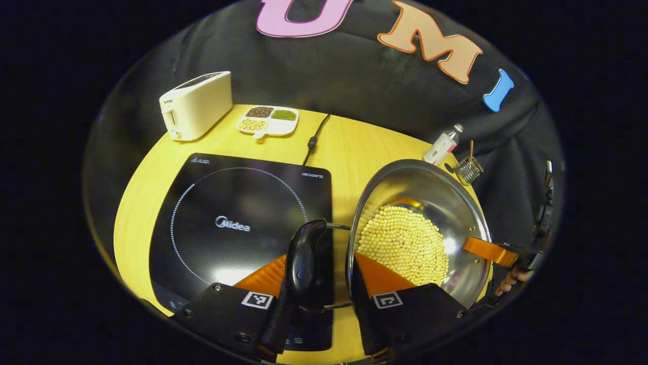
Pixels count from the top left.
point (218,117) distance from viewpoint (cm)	34.3
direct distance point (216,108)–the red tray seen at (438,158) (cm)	red tray not found
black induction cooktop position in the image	(233,213)
